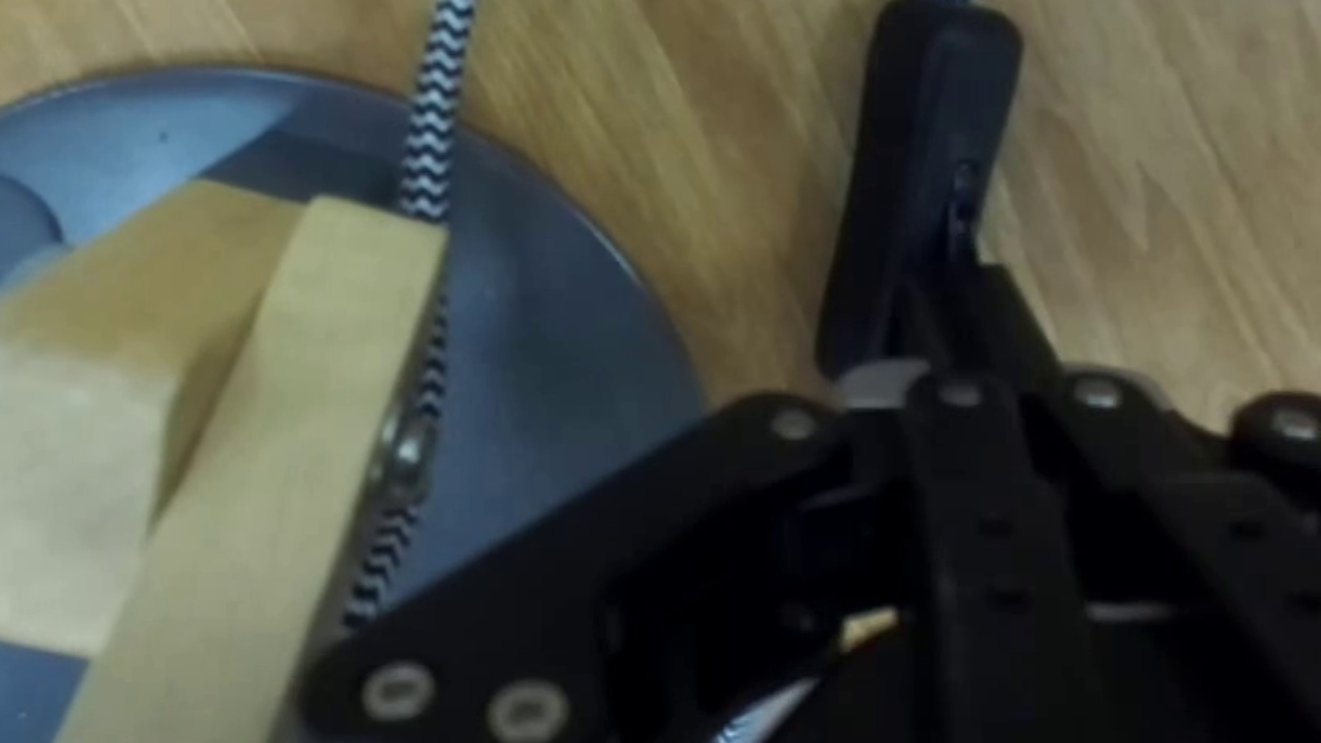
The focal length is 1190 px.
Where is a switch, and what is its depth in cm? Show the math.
Location: (920, 147)
Edge pixels: (850, 176), (981, 207)
Apparent span = √((981 - 850)² + (207 - 176)²) = 135 px
True span ≈ 1.9 cm
Distance from the camera = focal length · true span / apparent span = 1190 · 1.9 / 135 = 16.7 cm
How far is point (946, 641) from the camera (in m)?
0.082
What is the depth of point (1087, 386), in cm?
12.8
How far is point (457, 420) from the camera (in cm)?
17.9
